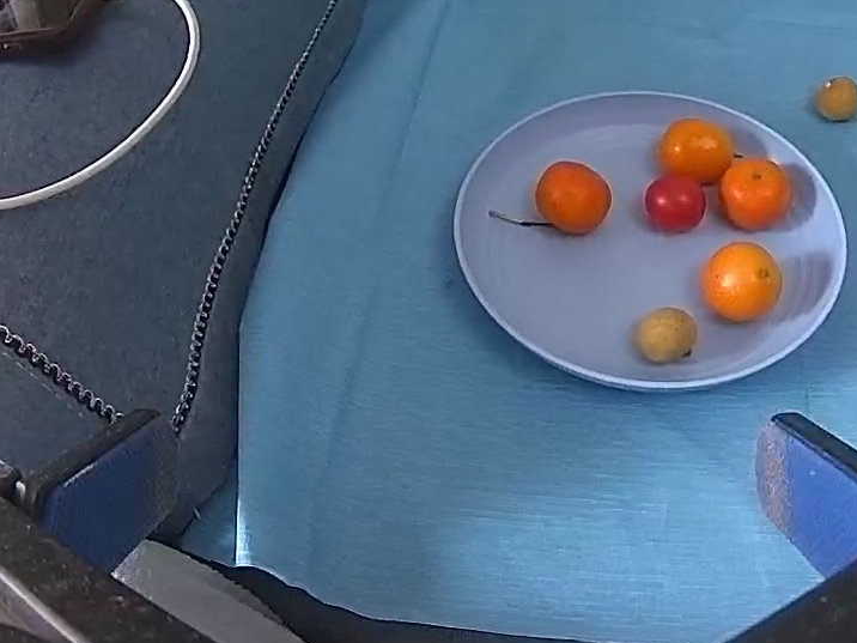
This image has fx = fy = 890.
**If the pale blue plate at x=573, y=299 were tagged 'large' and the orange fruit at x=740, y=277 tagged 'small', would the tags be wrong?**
No.

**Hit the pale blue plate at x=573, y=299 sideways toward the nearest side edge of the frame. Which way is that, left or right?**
Right.

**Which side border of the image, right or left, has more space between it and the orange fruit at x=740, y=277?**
Left.

